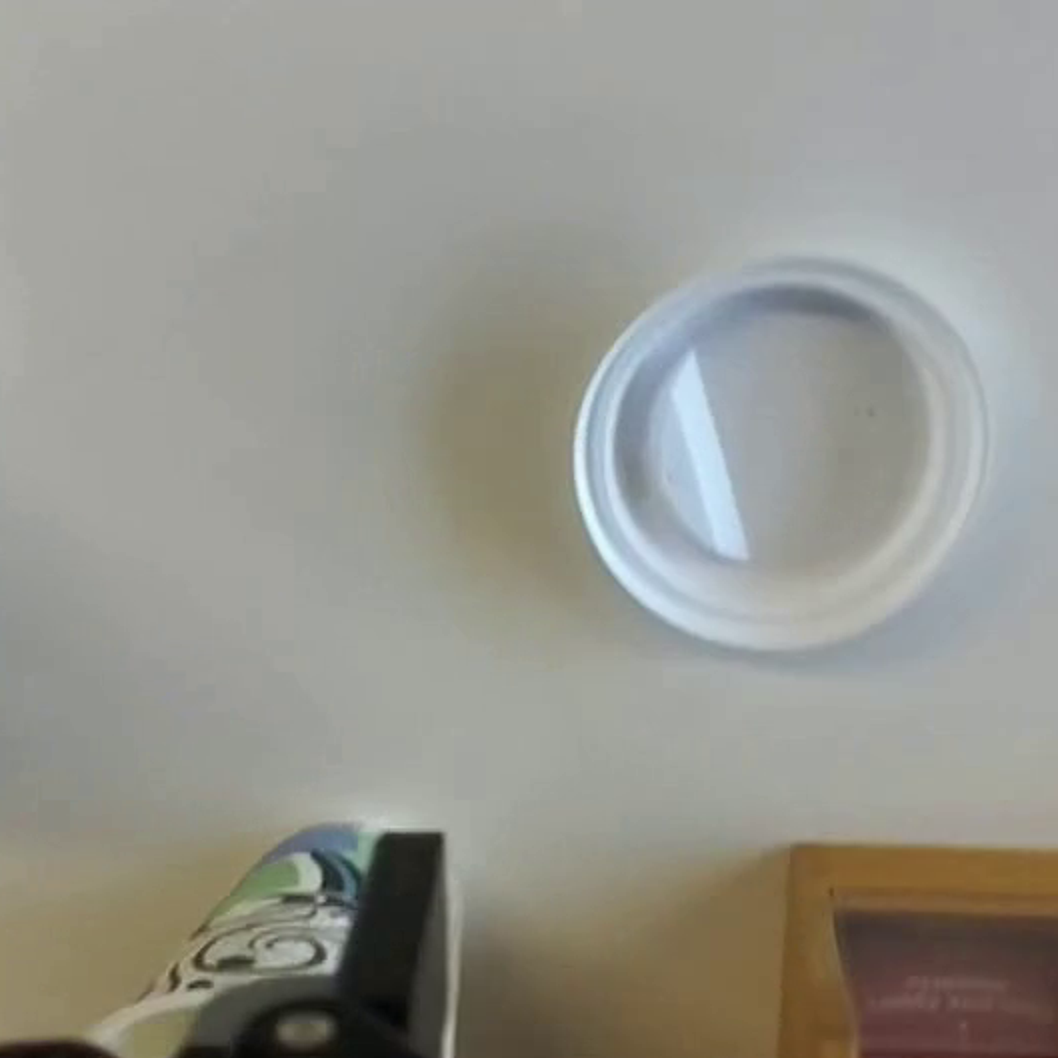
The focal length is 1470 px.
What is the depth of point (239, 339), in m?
0.35
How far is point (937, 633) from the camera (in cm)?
36.9
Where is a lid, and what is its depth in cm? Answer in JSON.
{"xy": [785, 397], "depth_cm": 35.0}
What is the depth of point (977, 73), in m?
0.32
